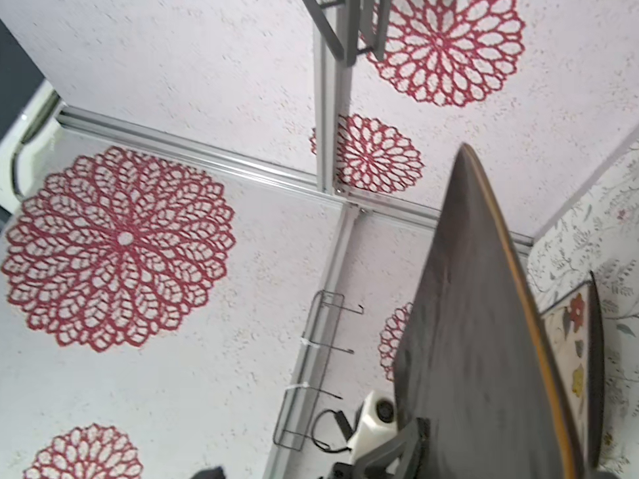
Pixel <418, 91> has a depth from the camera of 623 mm.
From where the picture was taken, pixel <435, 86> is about 606 mm away.
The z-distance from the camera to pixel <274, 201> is 909 mm.
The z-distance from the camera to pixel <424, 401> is 284 mm.
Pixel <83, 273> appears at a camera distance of 860 mm.
